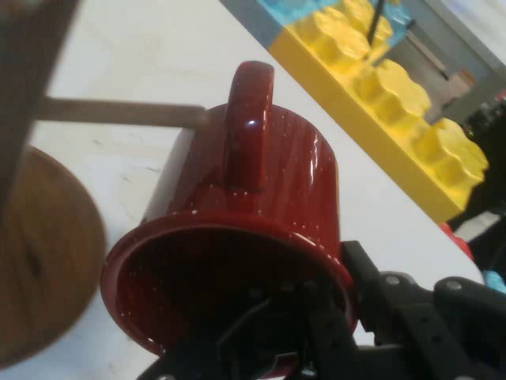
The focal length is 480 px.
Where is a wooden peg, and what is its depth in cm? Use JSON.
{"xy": [118, 112], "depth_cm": 19.1}
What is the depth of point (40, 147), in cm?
34.5
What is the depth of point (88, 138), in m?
0.372
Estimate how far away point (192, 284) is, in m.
0.205
